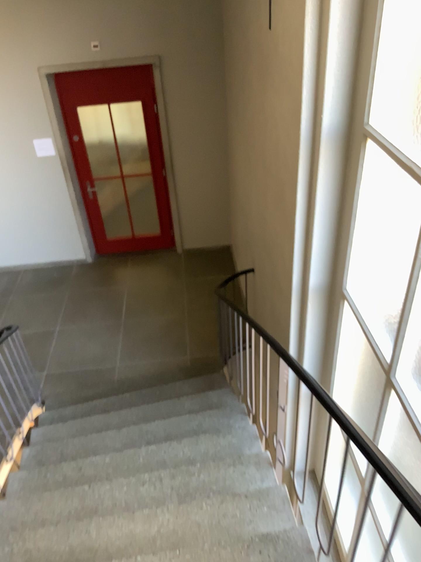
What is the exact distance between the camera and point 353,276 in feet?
8.11

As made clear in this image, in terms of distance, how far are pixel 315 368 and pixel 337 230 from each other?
1.09m

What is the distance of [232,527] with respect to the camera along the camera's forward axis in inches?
89.2

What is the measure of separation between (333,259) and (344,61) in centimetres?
98

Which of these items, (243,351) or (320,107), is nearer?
(320,107)

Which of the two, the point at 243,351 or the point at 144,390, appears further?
the point at 144,390

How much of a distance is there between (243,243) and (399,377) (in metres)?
2.99

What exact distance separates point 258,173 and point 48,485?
103 inches

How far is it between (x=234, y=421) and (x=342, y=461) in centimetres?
125

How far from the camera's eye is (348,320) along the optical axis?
8.78ft

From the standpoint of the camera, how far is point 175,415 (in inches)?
140

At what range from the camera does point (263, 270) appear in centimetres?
394

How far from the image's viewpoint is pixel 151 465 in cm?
288

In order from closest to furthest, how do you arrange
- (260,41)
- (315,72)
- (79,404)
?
(315,72) < (260,41) < (79,404)

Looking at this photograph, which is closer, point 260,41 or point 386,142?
point 386,142

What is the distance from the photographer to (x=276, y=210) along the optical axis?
2850mm

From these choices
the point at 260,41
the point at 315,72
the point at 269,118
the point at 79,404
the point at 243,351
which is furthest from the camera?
the point at 79,404

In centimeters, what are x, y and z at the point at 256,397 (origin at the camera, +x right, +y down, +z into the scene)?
(32, 84, 324)

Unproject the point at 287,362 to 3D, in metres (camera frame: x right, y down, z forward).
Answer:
(0.40, 0.44, 2.39)

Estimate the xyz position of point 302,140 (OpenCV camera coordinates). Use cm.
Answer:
(46, -67, 235)

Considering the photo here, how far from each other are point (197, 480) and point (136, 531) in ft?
1.54

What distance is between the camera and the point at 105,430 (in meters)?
3.47

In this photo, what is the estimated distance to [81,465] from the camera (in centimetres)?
299
